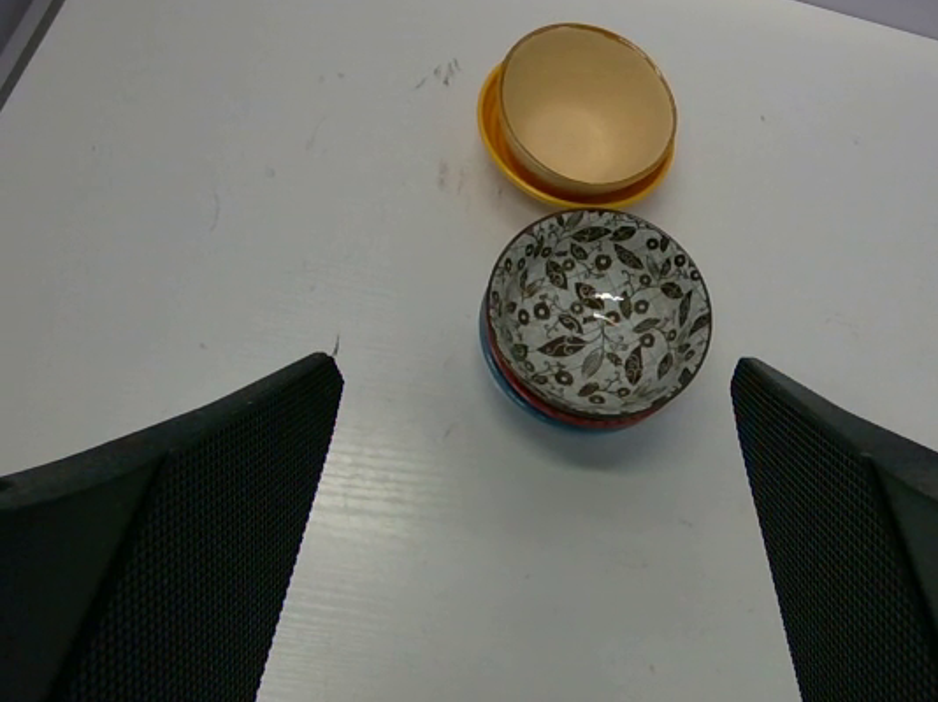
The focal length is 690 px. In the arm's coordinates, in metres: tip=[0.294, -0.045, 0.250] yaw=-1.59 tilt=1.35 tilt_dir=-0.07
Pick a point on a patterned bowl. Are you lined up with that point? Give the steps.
Patterned bowl: pixel (599, 302)
Going straight down, the gripper lands at: (440, 521)
Error right in the image ≈ 0.079 m
Error up in the image ≈ 0.122 m
Image right, in the arm's axes = (cos(yaw), sin(yaw)) = (cos(-1.59), sin(-1.59)) = (-0.019, -1.000)
Image up, in the arm's axes = (-sin(yaw), cos(yaw)) = (1.000, -0.019)
Move = error right * image right + error up * image up = 0.079 * (-0.019, -1.000) + 0.122 * (1.000, -0.019) = (0.120, -0.081) m
Goal = tip + move = (0.294, -0.045) + (0.120, -0.081) = (0.414, -0.126) m
Length of the move = sqrt(0.120^2 + (-0.081)^2) = 0.145 m
Lined up (within 0.02 m)? 0.145 >= 0.02, so no
